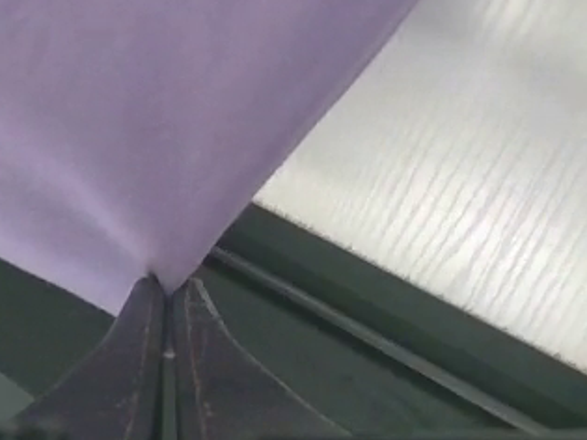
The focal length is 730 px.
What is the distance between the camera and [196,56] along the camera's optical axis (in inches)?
9.02

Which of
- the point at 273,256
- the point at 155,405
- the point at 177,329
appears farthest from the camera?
the point at 273,256

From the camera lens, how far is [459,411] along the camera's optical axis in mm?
312

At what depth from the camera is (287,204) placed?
311 mm

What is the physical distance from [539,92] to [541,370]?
106 millimetres

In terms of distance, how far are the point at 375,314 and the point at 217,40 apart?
0.452 ft

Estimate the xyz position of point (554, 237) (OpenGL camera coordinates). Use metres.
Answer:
(0.093, -0.006, -0.280)

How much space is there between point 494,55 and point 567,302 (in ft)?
0.310

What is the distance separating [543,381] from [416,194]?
8.7 centimetres

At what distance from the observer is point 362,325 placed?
316 mm

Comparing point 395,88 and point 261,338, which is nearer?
point 395,88

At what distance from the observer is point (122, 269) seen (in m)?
0.154

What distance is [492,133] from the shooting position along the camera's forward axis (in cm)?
27.6

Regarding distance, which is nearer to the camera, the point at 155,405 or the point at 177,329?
the point at 155,405

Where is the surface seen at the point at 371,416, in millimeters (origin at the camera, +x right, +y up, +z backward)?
(33, -85, -323)

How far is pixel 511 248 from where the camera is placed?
286mm

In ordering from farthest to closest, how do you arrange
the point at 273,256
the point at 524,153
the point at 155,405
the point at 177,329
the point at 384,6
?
the point at 273,256
the point at 524,153
the point at 384,6
the point at 177,329
the point at 155,405

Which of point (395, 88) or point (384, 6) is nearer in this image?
point (384, 6)

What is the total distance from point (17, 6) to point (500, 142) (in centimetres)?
17.6

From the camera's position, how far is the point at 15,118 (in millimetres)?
204

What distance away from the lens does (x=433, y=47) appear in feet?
0.900

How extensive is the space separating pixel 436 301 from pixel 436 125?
0.070 meters

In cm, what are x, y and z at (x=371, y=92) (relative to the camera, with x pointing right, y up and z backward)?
(2.9, 4.9, -28.6)
